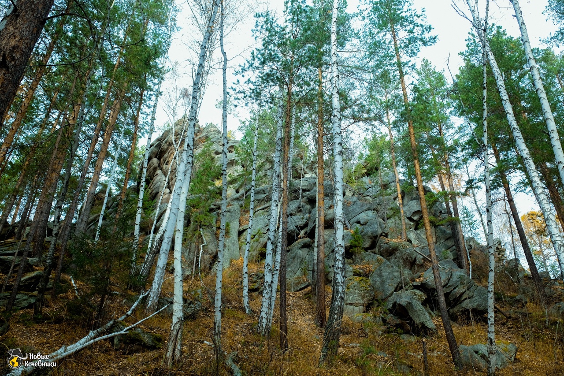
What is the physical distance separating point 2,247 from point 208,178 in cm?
959

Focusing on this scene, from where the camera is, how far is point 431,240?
9.30 metres

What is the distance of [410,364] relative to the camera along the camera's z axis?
22.4 feet

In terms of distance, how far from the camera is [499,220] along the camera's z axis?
37.8m

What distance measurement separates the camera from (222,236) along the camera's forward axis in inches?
297

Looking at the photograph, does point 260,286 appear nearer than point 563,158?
No

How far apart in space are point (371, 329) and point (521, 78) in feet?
44.2

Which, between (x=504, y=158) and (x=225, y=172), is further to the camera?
(x=504, y=158)

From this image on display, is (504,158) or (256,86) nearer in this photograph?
(256,86)

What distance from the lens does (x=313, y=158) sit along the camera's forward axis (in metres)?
21.2

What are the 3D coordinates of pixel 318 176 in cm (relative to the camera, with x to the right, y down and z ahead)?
(165, -50, 1205)

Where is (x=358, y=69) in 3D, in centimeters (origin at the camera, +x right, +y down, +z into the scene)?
(288, -445, 1003)

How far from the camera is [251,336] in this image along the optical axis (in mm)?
7734

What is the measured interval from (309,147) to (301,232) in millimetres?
6166

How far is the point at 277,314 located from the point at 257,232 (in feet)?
26.3

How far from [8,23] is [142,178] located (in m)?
10.7

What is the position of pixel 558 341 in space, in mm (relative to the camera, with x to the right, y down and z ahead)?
(8469, 4703, 8133)

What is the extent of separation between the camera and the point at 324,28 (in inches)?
399

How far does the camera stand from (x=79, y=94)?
9.09 m

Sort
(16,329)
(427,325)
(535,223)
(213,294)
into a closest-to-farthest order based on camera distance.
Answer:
(16,329), (427,325), (213,294), (535,223)

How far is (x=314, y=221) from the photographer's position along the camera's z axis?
18.5 metres

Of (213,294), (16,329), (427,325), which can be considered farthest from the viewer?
(213,294)

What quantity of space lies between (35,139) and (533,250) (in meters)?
39.4
